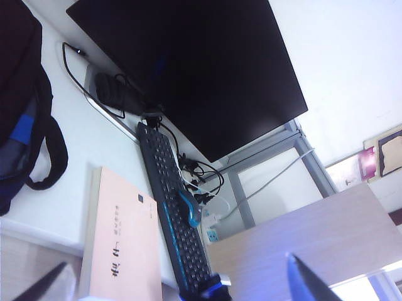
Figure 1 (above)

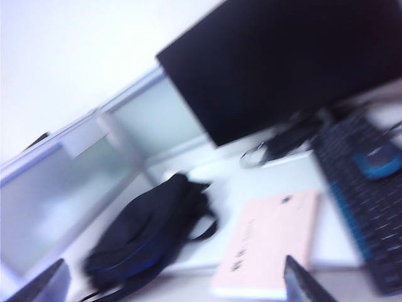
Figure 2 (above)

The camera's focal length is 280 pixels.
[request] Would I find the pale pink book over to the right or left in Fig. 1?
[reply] Left.
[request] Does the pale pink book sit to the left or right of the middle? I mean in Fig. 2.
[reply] Right.
